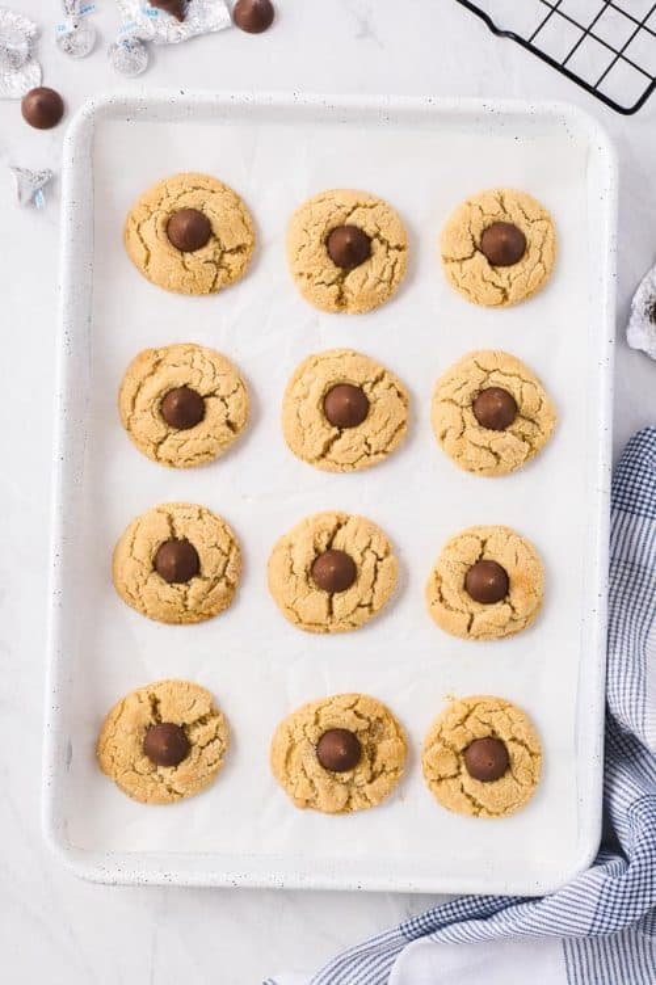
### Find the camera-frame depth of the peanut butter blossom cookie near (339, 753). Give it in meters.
0.805

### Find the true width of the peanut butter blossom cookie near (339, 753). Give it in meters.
0.066

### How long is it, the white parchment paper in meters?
0.372

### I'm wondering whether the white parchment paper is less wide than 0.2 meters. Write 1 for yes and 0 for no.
0

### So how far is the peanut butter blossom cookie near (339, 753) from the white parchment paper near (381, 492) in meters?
0.129

